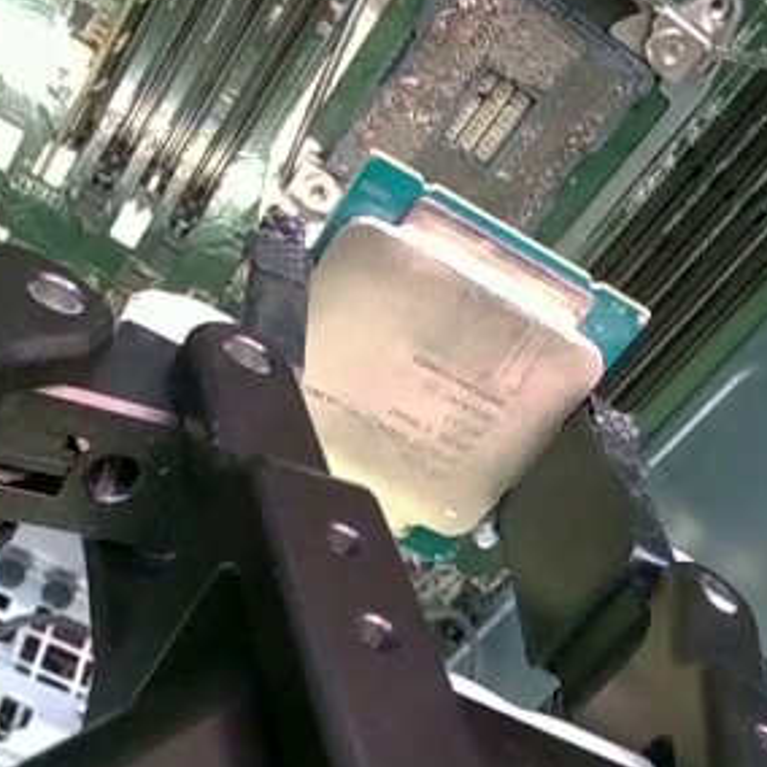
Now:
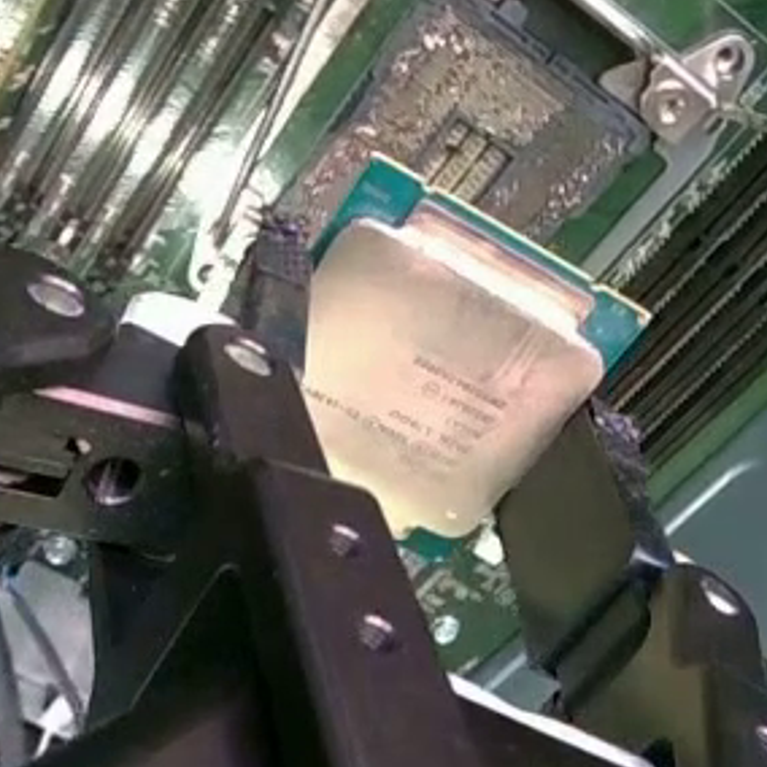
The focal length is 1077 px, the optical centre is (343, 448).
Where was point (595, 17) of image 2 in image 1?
out of view
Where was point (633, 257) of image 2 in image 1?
[643, 186]
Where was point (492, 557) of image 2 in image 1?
hidden
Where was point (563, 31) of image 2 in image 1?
out of view
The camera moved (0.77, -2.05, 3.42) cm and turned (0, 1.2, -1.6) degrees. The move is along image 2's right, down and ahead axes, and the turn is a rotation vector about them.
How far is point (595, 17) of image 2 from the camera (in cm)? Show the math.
Same point in image 1: out of view, so can't triangulate
Depth by eye ≈ 19.0 cm
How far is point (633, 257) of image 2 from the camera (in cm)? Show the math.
Same point in image 1: (643, 186)
Lens distortion: small
Corrected for the turn = (643, 186) rotated by (0, -1.2, 1.6) degrees = (626, 196)
Shift in y = 196 − 257 = -61 px
Pixels from centre = 196 − 448 = -252 px
Depth = (focal length × move down − pixels from centre × move ahead) ÷ shift = (1077 × (-2.05) − (-252) × 3.42) ÷ (-61) = (-2207.85 − (-861.84)) ÷ (-61) = -1346.01 ÷ (-61) = 22.1 cm
